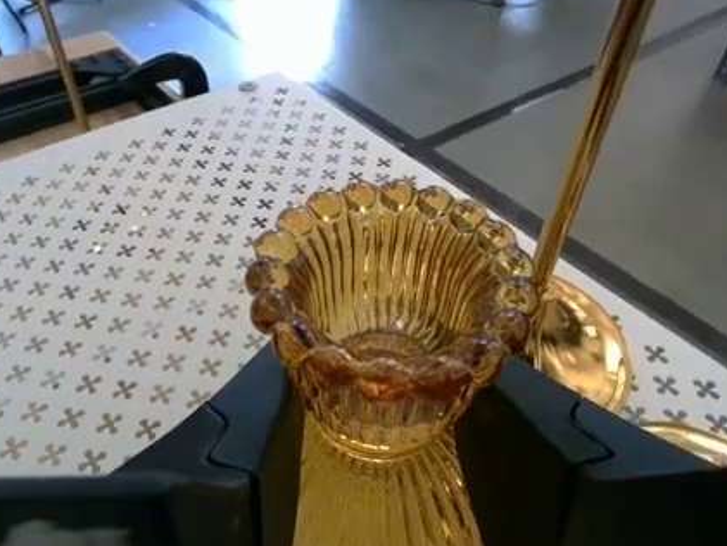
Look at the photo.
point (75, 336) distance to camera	17 centimetres.
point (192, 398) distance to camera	16 centimetres.
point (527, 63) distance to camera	250 centimetres.
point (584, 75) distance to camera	244 centimetres.
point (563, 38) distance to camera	269 centimetres.
